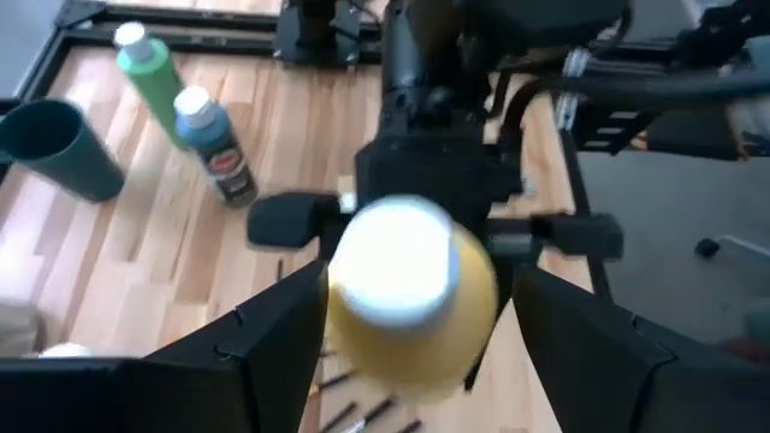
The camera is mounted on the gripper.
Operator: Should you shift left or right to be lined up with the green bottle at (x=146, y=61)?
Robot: left
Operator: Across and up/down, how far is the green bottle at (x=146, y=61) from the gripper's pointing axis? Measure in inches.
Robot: 10 inches left / 3 inches up
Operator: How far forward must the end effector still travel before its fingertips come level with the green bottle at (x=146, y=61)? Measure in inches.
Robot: about 13 inches
